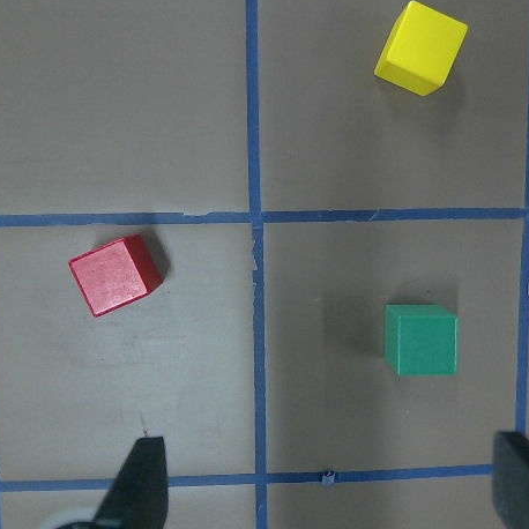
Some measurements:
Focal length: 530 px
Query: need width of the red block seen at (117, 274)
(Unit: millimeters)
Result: Around 62 millimeters.
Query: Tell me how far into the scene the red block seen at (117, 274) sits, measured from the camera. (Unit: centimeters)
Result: Around 42 centimeters.
